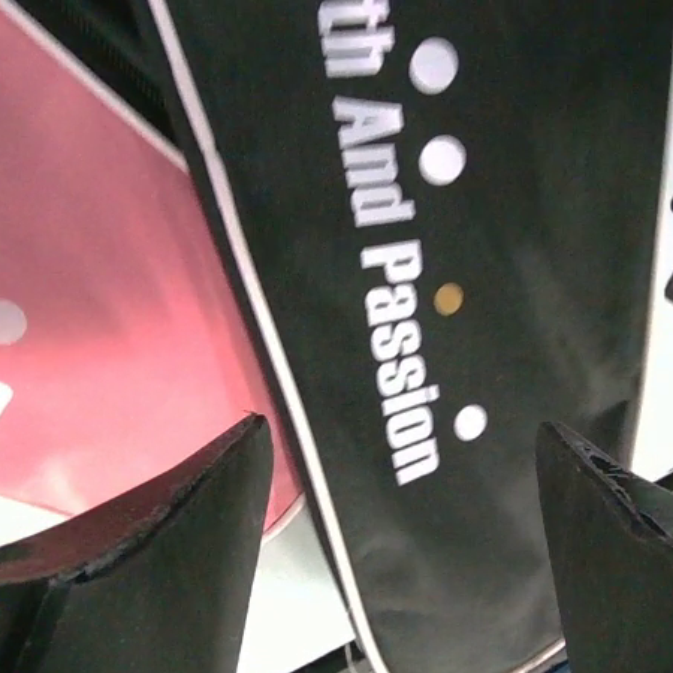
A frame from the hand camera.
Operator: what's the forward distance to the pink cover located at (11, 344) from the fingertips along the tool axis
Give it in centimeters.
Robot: 1.8 centimeters
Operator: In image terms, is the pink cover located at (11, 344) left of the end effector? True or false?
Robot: True
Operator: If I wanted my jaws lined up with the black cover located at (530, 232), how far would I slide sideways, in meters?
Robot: 0.040 meters right
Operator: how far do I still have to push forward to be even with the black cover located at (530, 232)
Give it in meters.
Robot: 0.076 meters
